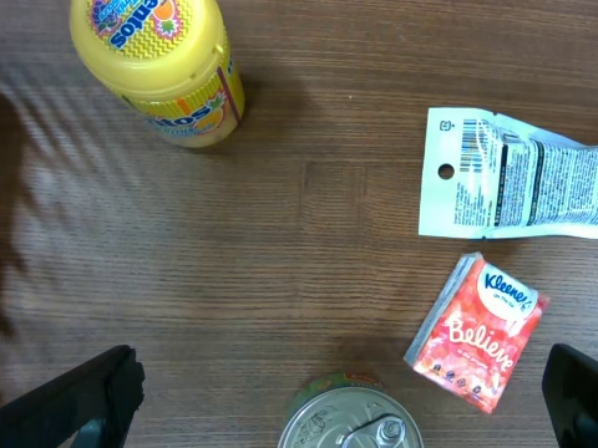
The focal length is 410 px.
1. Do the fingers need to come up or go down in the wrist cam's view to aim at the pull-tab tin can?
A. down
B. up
A
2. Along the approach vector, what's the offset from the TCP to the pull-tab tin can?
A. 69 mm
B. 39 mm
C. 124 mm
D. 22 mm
A
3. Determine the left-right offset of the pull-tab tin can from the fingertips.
Right by 3 mm
